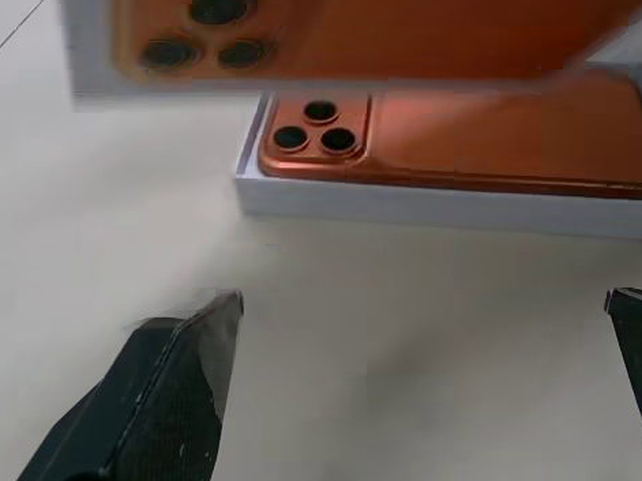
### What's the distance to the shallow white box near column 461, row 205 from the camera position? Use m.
That's 0.188 metres.

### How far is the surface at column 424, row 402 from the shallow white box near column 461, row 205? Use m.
Just about 0.072 metres.

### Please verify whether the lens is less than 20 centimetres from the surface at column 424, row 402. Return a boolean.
True

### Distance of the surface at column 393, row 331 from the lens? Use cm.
Roughly 16.9 centimetres from the viewpoint.

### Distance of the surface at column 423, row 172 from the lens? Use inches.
Around 7.5 inches.

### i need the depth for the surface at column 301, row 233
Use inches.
Approximately 7.9 inches.

